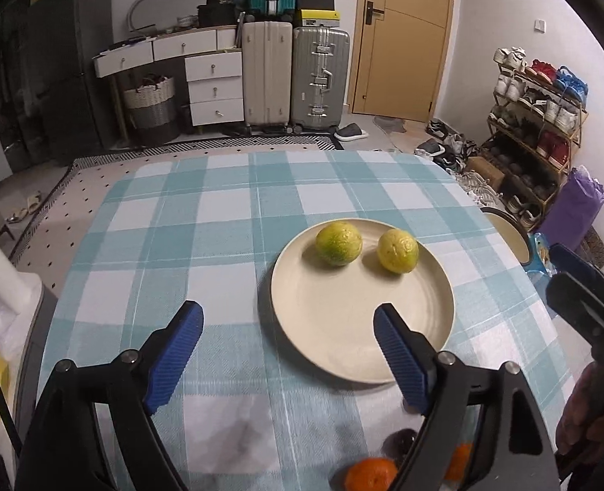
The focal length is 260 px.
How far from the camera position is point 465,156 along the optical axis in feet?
5.541

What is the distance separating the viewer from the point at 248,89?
5.012 feet

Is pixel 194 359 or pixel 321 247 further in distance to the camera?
pixel 321 247

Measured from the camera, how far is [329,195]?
0.392 meters

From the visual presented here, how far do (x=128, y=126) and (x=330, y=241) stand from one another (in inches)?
86.63

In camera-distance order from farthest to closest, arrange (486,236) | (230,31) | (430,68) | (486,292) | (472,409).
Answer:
(430,68) > (230,31) > (486,236) > (486,292) > (472,409)

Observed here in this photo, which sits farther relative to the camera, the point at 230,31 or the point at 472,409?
the point at 230,31

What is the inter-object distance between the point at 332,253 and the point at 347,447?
0.632ft

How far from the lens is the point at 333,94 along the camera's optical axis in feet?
5.385

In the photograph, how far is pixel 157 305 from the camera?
235 millimetres

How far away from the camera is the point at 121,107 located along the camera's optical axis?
141.7cm

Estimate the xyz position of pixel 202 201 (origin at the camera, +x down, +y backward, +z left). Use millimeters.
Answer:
(-66, -359, 150)

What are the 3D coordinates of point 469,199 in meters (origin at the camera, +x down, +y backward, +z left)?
(-0.089, -0.435, -0.346)

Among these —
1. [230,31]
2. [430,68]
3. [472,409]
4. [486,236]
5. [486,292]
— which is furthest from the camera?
[430,68]

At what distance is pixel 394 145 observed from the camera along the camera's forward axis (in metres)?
1.846

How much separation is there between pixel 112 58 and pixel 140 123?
0.605 meters

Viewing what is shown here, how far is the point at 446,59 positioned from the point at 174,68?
9.070ft

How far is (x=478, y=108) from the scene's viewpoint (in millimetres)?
1777

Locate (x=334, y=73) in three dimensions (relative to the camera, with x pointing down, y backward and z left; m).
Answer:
(-1.225, -1.513, -0.247)

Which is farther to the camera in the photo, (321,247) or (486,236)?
(486,236)

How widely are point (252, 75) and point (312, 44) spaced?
48.3cm

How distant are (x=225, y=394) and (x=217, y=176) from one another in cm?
34.1

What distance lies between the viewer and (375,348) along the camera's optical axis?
8.89 inches
